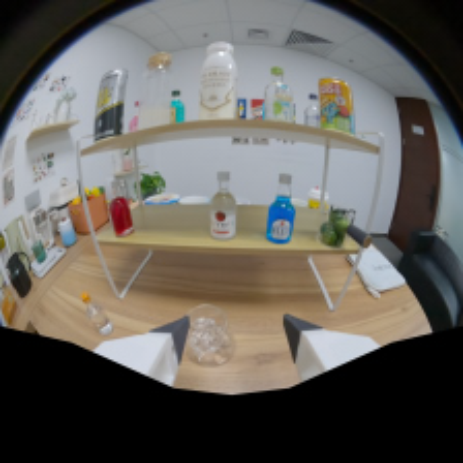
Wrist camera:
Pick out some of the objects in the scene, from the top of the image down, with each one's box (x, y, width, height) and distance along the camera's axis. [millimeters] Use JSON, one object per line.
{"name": "clear liquor bottle", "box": [265, 66, 29, 56], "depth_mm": 175}
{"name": "clear liquor bottle", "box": [304, 93, 16, 35], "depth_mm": 258}
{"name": "two-tier wooden shelf", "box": [76, 120, 308, 178], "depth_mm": 311}
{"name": "clear liquor bottle", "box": [211, 172, 25, 68], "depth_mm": 247}
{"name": "blue liquor bottle", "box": [267, 174, 29, 70], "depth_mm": 243}
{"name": "red liquid bottle", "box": [110, 180, 24, 58], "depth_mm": 272}
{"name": "white cloth", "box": [347, 246, 58, 52], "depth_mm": 390}
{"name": "clear glass with ice", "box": [186, 304, 48, 62], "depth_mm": 219}

